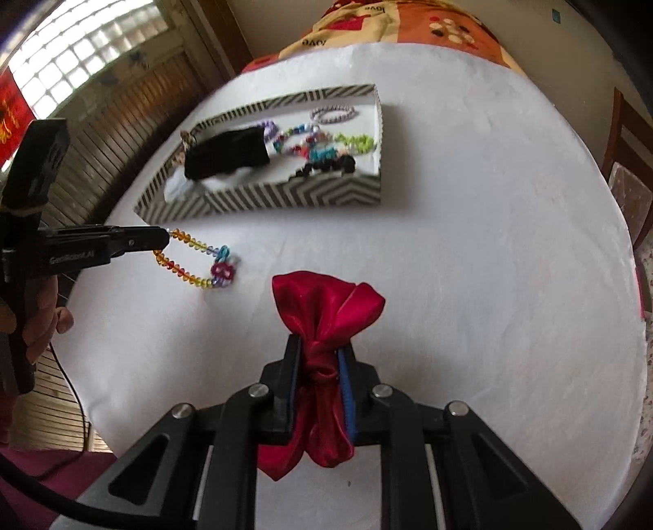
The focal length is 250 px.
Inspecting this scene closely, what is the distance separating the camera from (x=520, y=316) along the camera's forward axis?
14.2 centimetres

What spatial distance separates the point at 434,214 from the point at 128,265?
384mm

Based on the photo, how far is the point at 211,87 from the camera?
1.958 ft

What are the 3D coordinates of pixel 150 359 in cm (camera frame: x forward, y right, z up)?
(20.5, -16.9, -8.2)

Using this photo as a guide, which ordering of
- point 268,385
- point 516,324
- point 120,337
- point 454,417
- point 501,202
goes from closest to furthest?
point 454,417 → point 268,385 → point 516,324 → point 501,202 → point 120,337

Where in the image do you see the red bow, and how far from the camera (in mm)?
(327, 306), 120 mm

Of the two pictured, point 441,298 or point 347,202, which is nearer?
point 441,298

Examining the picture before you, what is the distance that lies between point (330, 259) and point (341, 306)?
0.092 m

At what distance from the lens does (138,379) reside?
0.197 metres

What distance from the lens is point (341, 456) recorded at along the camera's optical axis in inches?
3.34

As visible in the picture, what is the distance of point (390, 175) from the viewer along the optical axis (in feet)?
0.757

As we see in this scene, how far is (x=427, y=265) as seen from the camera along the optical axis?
0.593 feet

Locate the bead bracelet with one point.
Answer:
(192,261)

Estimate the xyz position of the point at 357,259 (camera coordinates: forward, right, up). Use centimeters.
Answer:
(19.8, 3.3, 1.5)

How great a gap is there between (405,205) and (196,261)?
0.706 ft

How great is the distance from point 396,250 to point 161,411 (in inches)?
10.12

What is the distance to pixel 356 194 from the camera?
20.8 centimetres

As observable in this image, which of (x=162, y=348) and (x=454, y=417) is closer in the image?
(x=454, y=417)

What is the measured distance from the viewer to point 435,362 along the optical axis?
0.489 feet
